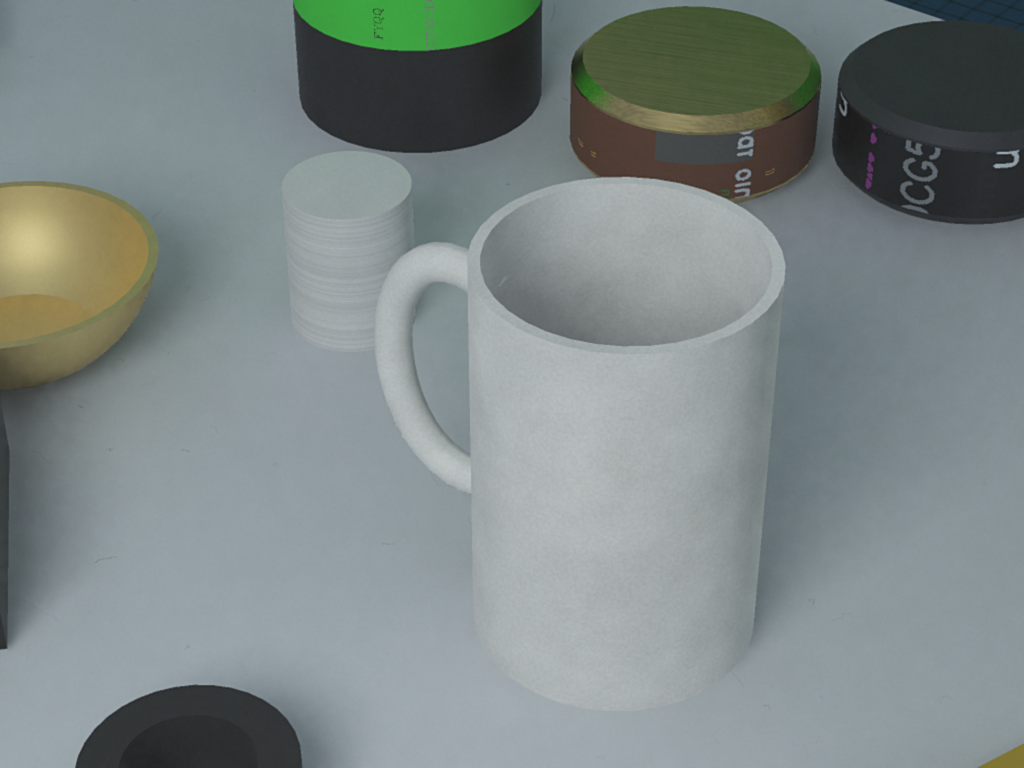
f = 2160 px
So how far is the mug near x=605, y=433 from the spot at pixel x=175, y=672?
Answer:
138 mm
what depth is the spot at pixel x=275, y=732 at
Answer:
505 mm
Quick sanity check: the spot at pixel x=521, y=103 more than 1500 mm out from the camera? Reply YES or NO.
Answer:
NO
For this image, is the can near x=695, y=101 less than 500 mm away from the camera? Reply YES or NO.
Answer:
NO
Is it the spot at pixel x=980, y=6 or the cylinder near x=343, y=243 that's closer to the camera?
Answer:
the cylinder near x=343, y=243
Give the depth of the spot at pixel x=489, y=9 relative to the camera.
Answer:
727 mm
Is it the case that the mug near x=605, y=433 is closer to the camera than the spot at pixel x=159, y=9? Reply YES or NO.
Answer:
YES
what is distance of the spot at pixel x=625, y=148 to the camera
Answer:
714 mm
